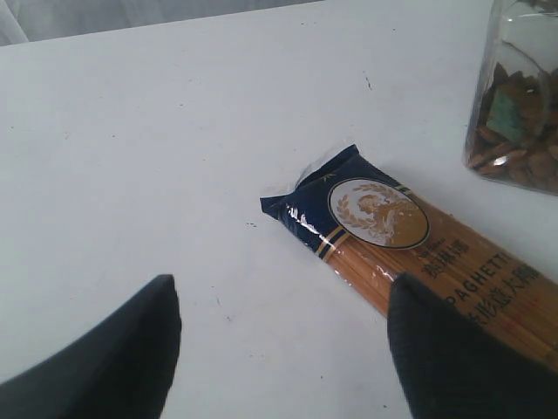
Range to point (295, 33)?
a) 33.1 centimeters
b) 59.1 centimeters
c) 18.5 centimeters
b

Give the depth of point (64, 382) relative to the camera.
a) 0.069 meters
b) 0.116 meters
a

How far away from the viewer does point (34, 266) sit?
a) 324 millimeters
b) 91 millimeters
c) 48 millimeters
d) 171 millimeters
a

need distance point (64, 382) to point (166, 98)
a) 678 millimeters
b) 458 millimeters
b

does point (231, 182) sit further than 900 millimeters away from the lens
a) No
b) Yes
a

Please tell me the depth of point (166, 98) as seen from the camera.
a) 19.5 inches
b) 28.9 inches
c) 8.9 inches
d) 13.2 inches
a

